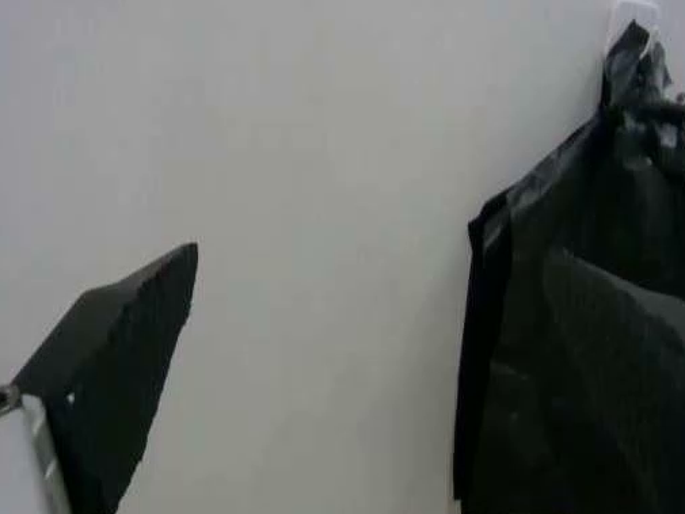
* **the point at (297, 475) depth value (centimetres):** 55
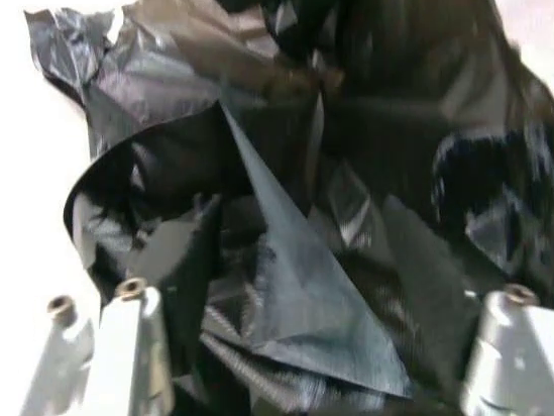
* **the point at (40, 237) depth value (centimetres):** 23
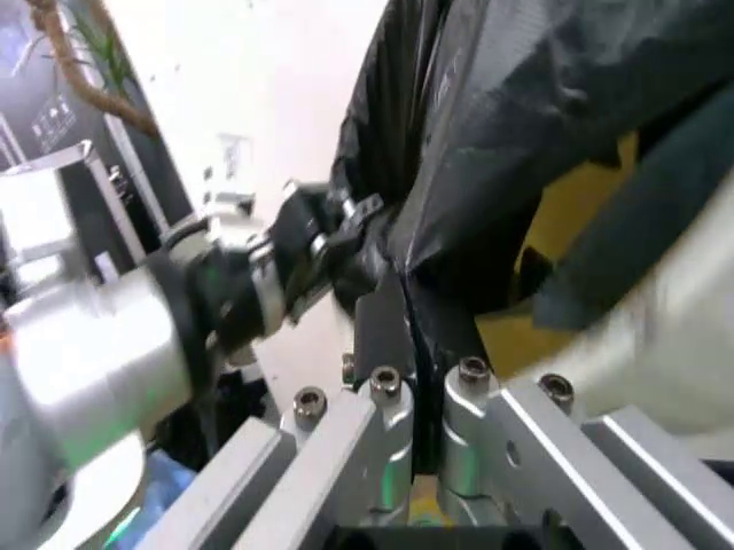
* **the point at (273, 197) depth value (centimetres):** 65
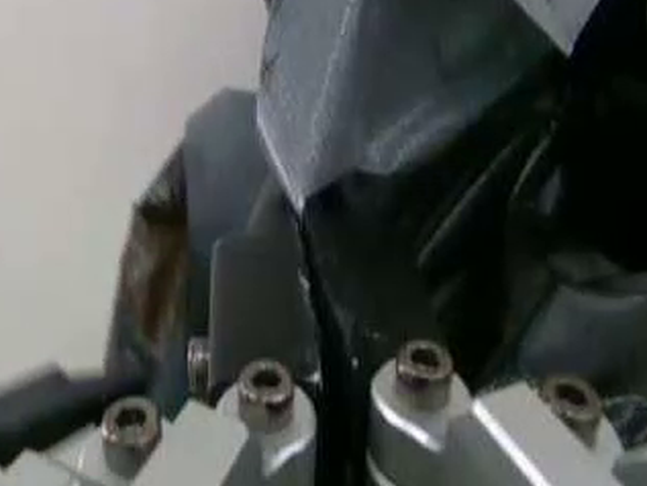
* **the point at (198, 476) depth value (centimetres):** 7
